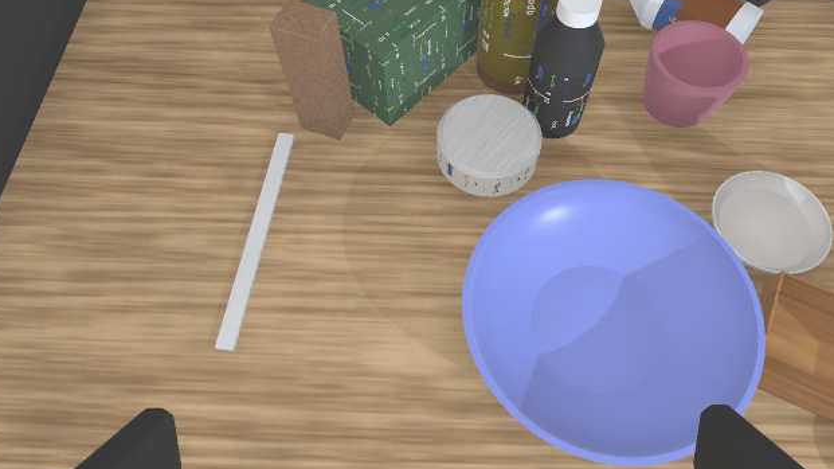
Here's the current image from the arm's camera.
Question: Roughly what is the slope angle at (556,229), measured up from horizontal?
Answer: 36 degrees.

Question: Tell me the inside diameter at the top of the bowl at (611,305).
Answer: 19.0 cm.

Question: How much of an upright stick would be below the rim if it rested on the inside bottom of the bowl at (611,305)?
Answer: 4.3 cm.

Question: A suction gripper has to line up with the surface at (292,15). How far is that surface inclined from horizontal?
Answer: 0 degrees.

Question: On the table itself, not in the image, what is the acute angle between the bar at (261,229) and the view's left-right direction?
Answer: 82 degrees.

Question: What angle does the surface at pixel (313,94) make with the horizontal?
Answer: 90 degrees.

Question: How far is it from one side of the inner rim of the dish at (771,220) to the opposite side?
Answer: 8.8 cm.

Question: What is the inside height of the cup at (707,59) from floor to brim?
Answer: 5.6 cm.

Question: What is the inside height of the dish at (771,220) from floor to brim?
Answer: 1.1 cm.

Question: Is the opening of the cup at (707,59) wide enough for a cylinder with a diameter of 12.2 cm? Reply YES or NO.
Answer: NO.

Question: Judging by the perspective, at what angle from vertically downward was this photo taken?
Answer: 27 degrees.

